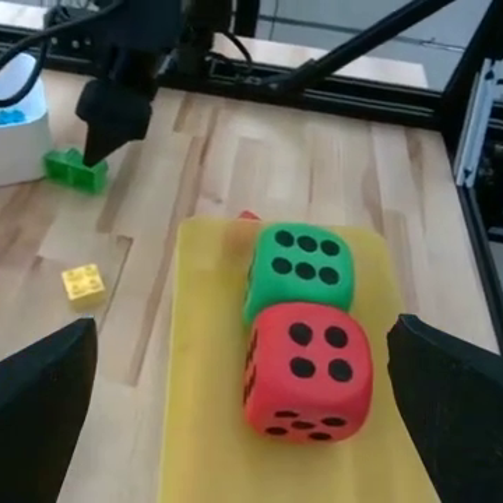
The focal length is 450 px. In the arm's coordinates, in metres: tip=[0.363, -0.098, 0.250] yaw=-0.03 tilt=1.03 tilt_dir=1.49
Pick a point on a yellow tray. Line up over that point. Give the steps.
Yellow tray: pixel (227, 465)
Spot straight below the gripper: below the picture
Offset right in the picture ~ 0.032 m
Offset up in the picture ~ 0.036 m
Picture right, in the arm's axes = (cos(yaw), sin(yaw)) = (cos(-0.03), sin(-0.03)) = (1.000, -0.030)
Picture up, in the arm's axes = (-sin(yaw), cos(yaw)) = (0.030, 1.000)
Move = offset right * picture right + offset up * picture up = 0.032 * (1.000, -0.030) + 0.036 * (0.030, 1.000) = (0.033, 0.035) m
Goal = tip + move = (0.363, -0.098) + (0.033, 0.035) = (0.396, -0.063) m
Distance to move = sqrt(0.033**2 + 0.035**2) = 0.048 m
Lined up before moving (within 0.02 m)? 0.048 >= 0.02, so no
